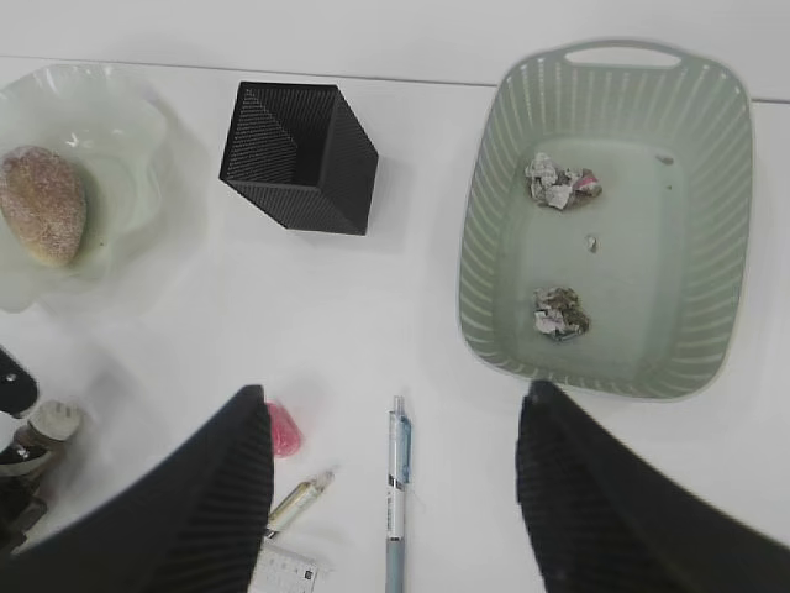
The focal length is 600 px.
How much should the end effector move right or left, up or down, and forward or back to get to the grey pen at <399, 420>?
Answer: Right 1.0 centimetres, down 20.6 centimetres, forward 25.6 centimetres
